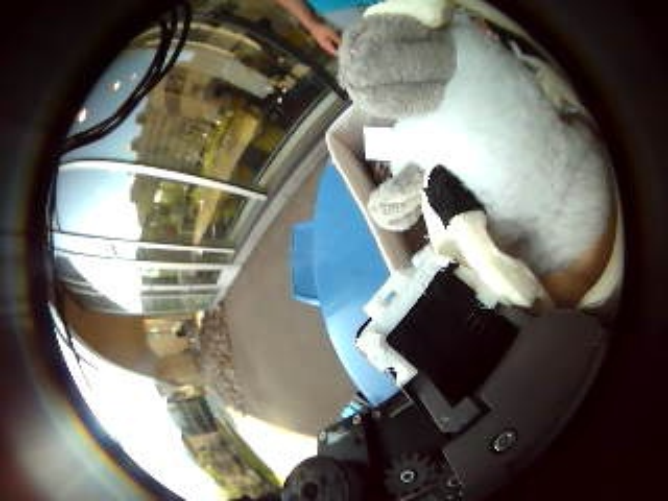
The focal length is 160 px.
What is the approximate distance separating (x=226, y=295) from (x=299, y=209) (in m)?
2.88

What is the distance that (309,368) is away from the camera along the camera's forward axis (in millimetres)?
1416

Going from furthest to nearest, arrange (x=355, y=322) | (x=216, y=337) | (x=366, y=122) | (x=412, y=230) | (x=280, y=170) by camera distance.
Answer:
(x=216, y=337), (x=280, y=170), (x=355, y=322), (x=412, y=230), (x=366, y=122)

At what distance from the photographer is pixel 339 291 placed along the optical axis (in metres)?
0.36

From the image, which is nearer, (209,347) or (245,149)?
(245,149)

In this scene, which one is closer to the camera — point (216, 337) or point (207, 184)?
point (207, 184)

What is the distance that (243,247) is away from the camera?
2.10 m

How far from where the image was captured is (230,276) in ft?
8.52

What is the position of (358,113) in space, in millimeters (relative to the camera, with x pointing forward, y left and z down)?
(177, -35, -182)

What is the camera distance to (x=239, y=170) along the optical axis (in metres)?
1.41

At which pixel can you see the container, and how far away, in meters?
(355, 151), 0.233 meters

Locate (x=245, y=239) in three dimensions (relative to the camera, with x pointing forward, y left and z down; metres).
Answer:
(1.989, 1.178, -0.098)

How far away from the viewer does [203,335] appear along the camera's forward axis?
407.2 centimetres

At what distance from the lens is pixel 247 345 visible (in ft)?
7.71

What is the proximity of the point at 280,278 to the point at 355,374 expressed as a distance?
1601 millimetres

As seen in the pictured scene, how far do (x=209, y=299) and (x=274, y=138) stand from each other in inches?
152.43

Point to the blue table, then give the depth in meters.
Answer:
[335,255], 0.376 meters

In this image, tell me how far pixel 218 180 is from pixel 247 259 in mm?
1453

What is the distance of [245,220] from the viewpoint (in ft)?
6.34
